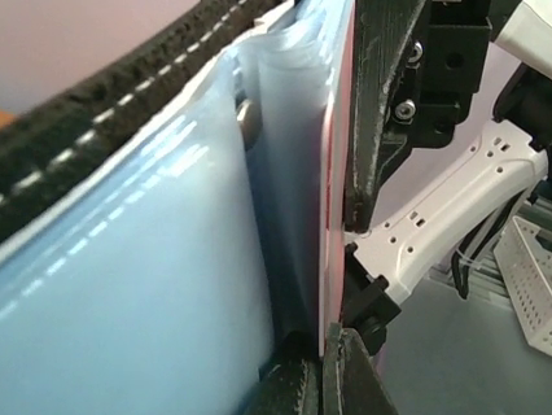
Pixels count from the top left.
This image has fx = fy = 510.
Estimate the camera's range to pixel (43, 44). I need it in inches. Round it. 28 inches.
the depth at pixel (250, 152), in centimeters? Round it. About 8 centimeters.
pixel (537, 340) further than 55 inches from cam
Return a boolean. False
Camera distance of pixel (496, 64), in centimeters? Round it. Maybe 67 centimeters.
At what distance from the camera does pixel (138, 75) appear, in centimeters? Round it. Pixel (138, 75) sits about 6 centimeters away.
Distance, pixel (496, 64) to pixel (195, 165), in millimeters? Estimated: 708 millimeters.
